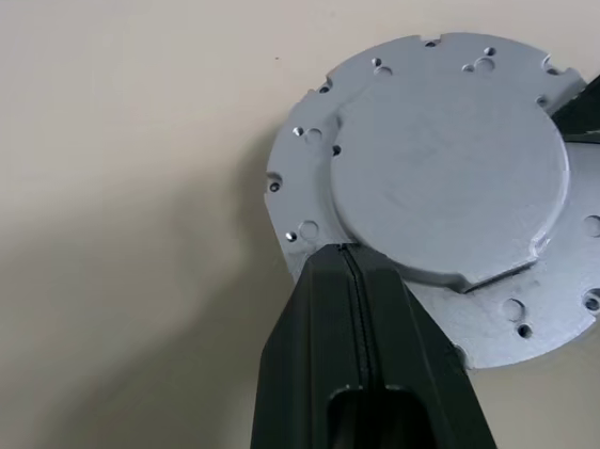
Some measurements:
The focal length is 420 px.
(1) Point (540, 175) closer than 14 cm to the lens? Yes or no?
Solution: Yes
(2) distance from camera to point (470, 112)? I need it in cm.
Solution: 10.6 cm or so.
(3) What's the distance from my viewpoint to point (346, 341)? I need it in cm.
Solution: Looks like 6.1 cm.
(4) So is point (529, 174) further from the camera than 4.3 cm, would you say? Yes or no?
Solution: Yes
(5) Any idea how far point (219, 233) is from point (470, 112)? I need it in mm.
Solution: About 93 mm, straight-line.
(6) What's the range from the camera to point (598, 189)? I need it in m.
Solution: 0.098 m, roughly.
